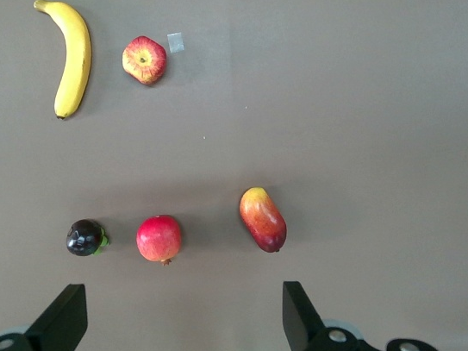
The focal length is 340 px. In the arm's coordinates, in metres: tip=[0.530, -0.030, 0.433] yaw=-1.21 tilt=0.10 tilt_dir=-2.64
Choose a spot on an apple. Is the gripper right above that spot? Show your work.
Apple: at (145, 56)
Where the gripper would land: (198, 154)
Offset right in the image ≈ -0.077 m
Offset up in the image ≈ 0.162 m
Image right, in the arm's axes = (cos(yaw), sin(yaw)) = (cos(-1.21), sin(-1.21)) = (0.353, -0.936)
Image up, in the arm's axes = (-sin(yaw), cos(yaw)) = (0.936, 0.353)
Move = offset right × image right + offset up × image up = -0.077 × (0.353, -0.936) + 0.162 × (0.936, 0.353) = (0.124, 0.129) m
Goal = tip + move = (0.530, -0.030) + (0.124, 0.129) = (0.654, 0.099) m
Length of the move = √(0.124² + 0.129²) = 0.179 m
Lined up (within 0.02 m)? 0.179 ≥ 0.02, so no
